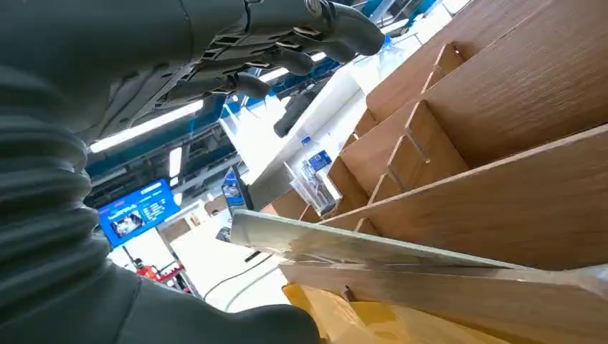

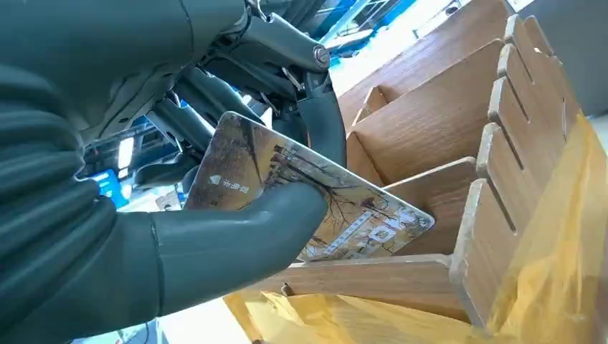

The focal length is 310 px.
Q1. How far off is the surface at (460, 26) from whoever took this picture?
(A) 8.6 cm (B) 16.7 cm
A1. B

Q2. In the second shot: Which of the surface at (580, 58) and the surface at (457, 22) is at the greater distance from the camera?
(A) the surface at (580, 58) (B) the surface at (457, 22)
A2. A

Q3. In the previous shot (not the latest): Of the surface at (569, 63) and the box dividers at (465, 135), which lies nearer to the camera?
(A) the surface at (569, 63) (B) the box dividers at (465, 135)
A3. A

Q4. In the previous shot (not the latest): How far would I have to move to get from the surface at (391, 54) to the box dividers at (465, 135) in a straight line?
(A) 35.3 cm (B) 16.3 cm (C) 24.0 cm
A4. A

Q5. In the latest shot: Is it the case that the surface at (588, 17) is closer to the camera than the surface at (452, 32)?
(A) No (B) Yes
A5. A

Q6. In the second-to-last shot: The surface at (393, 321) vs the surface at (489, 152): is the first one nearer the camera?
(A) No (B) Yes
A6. B

